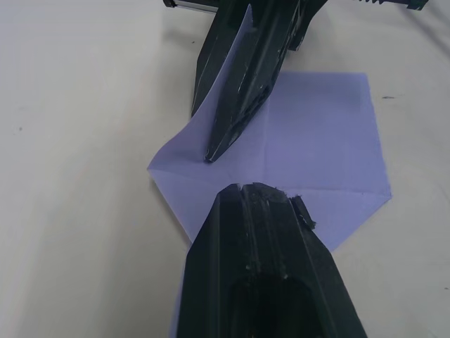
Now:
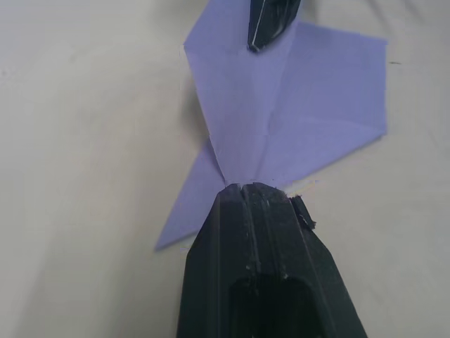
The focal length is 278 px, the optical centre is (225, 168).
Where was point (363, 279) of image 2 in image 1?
out of view
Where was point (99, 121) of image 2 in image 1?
[73, 206]
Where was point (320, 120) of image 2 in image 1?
[314, 188]
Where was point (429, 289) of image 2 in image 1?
out of view
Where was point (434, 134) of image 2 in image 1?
[434, 187]
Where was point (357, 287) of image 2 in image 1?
out of view
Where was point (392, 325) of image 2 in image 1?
out of view
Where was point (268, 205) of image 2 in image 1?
on the gripper
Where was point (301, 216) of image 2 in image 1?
on the gripper
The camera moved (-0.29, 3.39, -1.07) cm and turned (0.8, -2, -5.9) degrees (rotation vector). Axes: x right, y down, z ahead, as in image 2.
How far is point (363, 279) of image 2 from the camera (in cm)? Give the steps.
Match in image 1: out of view, so can't triangulate
Depth by eye: about 9.0 cm
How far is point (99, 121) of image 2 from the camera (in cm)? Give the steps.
Match in image 1: (73, 206)
Lens distortion: small
Without the rotation = (73, 206) rotated by (-0.8, 2, 5.9) degrees = (82, 194)
Parallax in y = 194 - 121 = 73 px
Pixels from centre = 194 - 168 = 26 px
Depth = (focal length * move down - pixels from centre * move ahead) / parallax = (278 * 3.39 - 26 * (-1.07)) / 73 = (942.42 - (-27.82)) / 73 = 970.24 / 73 = 13.3 cm
